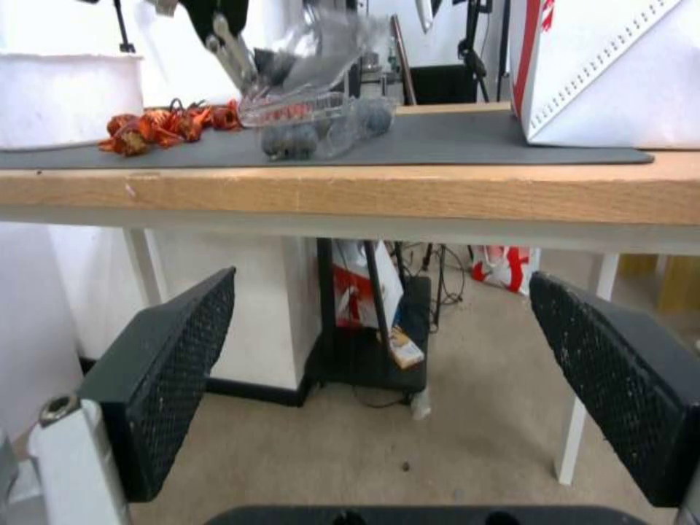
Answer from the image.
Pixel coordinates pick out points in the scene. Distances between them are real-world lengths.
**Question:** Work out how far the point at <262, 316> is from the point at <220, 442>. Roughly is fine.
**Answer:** about 330 millimetres

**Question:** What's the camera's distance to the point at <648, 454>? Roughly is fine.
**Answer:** about 73 millimetres

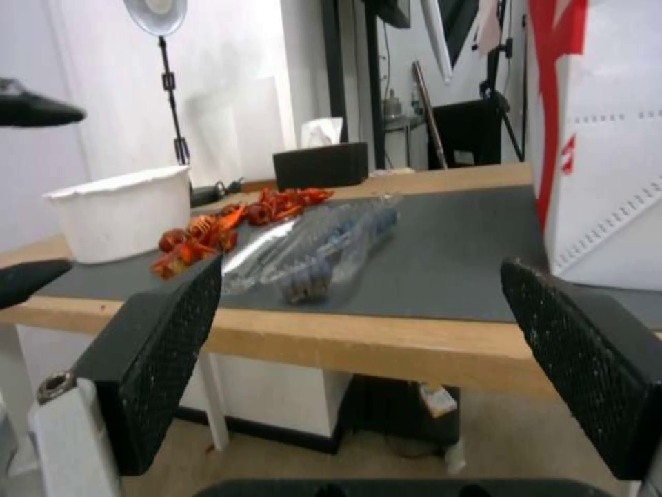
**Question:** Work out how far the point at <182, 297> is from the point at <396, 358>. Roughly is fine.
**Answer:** about 179 millimetres

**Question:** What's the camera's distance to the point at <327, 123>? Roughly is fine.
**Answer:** about 860 millimetres

